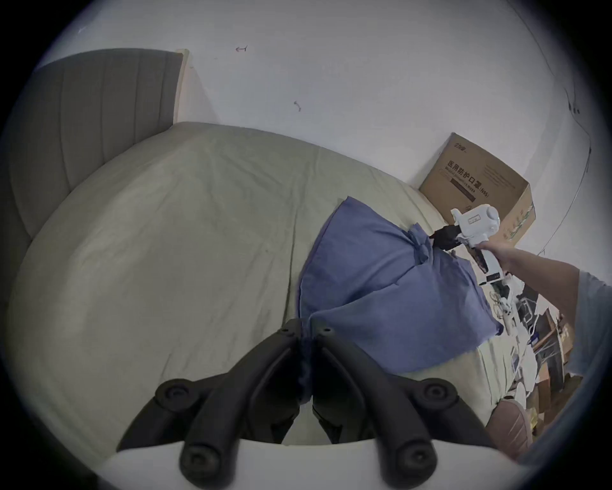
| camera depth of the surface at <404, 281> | 0.305 m |
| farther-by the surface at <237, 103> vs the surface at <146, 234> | 0.432 m |
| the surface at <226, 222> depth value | 0.265 m |
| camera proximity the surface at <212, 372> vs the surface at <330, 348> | The surface at <330, 348> |
